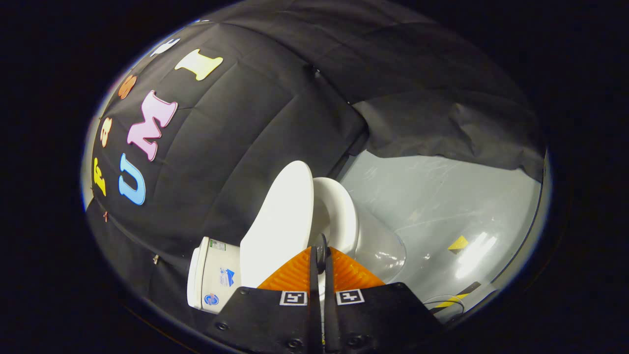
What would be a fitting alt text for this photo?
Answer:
A fisheye view of an orange-fingered gripper in front of a white toilet, with colorful letters on a black cloth backdrop.
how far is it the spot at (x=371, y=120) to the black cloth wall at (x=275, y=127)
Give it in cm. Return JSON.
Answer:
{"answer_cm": 49.9}
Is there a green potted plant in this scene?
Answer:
No, there is no potted plant in view.
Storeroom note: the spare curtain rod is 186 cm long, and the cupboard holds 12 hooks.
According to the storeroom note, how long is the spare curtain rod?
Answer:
The spare curtain rod is 186 cm long.
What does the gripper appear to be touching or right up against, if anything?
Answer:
possibly the white toilet
